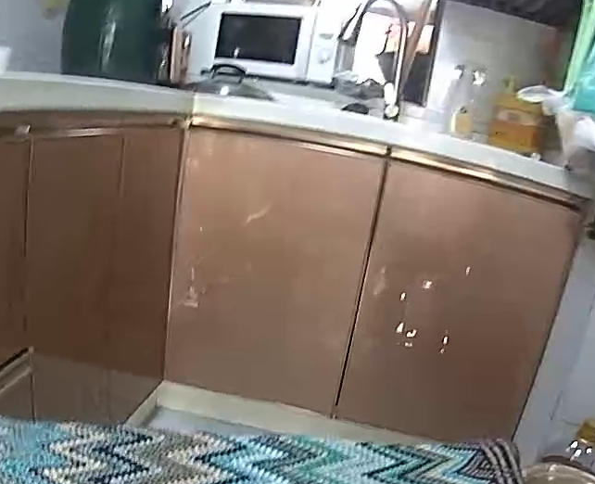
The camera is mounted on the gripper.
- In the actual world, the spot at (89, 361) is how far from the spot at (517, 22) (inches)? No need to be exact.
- They're about 62 in apart.
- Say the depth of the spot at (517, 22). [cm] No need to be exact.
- I'd say 164 cm.
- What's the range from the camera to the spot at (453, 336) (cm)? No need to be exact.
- The spot at (453, 336) sits about 128 cm away.
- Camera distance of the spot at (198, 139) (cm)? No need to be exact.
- That's 129 cm.
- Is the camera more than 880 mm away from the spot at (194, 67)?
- yes
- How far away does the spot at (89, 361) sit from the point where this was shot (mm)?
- Roughly 977 mm from the viewpoint.
